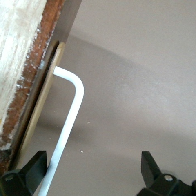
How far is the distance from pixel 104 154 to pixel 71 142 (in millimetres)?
66

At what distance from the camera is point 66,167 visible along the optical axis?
0.953 feet

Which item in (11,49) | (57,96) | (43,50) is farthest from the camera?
(57,96)

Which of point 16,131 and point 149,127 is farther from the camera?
point 149,127

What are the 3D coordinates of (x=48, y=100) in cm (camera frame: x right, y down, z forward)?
(-8.6, 0.4, 28.0)

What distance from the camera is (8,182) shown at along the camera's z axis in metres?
0.101

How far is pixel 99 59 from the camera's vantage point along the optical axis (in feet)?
0.929

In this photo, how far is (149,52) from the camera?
11.47 inches

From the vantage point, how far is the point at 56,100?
28.1 centimetres

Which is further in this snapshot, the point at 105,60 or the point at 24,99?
the point at 105,60

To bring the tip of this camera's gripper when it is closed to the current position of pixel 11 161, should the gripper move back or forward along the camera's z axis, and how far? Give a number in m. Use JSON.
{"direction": "back", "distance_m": 0.049}

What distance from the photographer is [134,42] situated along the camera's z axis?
11.30 inches

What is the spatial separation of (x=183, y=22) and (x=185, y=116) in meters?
0.181

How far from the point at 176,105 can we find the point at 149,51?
0.384 feet

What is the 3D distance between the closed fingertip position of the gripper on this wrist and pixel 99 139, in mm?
130

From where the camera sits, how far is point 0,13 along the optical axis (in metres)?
0.151

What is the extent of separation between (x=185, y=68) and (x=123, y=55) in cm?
12.5

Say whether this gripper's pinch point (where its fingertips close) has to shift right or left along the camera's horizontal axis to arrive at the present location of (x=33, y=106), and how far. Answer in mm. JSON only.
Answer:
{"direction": "left", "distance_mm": 47}

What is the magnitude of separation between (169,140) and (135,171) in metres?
0.091

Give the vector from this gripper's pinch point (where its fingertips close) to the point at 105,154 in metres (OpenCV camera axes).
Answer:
(0.018, 0.043, 0.132)

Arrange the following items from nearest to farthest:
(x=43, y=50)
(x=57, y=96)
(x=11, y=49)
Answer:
(x=43, y=50) < (x=11, y=49) < (x=57, y=96)

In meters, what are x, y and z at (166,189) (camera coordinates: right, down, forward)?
(0.041, 0.054, 0.091)

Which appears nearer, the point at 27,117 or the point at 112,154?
the point at 27,117

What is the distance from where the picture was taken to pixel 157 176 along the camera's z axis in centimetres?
11.1

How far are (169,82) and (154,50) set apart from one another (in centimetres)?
6.8

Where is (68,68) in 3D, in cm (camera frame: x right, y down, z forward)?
(-5.1, -5.2, 27.9)

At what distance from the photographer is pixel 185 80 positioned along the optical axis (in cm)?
30.2
